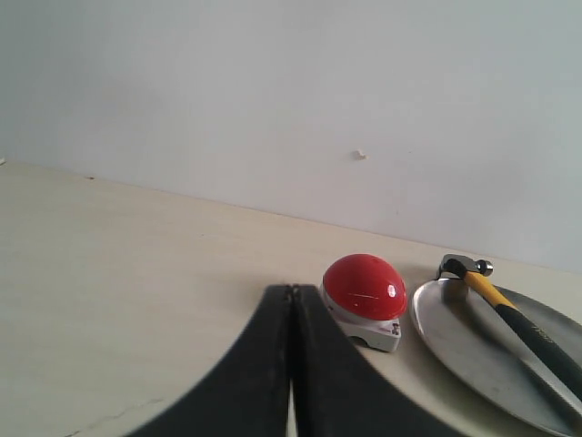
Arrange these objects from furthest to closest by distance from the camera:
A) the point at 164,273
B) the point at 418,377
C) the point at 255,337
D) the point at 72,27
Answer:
1. the point at 72,27
2. the point at 164,273
3. the point at 418,377
4. the point at 255,337

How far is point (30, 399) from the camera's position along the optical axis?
0.329 metres

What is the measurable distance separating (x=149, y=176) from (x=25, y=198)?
166mm

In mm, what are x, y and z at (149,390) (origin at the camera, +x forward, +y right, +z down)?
(358, -110, 152)

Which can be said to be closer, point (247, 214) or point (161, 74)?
point (161, 74)

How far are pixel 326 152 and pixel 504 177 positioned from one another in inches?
11.03

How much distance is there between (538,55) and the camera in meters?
0.615

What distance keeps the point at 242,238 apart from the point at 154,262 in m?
0.138

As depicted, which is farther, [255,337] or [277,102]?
[277,102]

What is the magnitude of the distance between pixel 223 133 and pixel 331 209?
0.209 metres

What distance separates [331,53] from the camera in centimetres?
60.8

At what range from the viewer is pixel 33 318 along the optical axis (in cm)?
40.3

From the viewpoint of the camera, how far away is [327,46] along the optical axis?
23.78 inches

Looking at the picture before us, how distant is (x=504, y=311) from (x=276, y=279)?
0.894ft

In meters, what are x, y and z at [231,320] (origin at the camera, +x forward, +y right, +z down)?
(0.456, -0.058, 0.125)

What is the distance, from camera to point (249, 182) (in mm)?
694

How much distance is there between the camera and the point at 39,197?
23.71 inches

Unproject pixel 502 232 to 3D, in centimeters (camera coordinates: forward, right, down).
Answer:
(74.2, 35.1, 5.7)

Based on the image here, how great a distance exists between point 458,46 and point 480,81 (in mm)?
60

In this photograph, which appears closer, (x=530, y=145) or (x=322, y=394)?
(x=322, y=394)

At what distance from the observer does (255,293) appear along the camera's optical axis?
50.8cm

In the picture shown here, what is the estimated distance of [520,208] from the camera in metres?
0.722

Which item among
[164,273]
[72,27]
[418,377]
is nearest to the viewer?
[418,377]
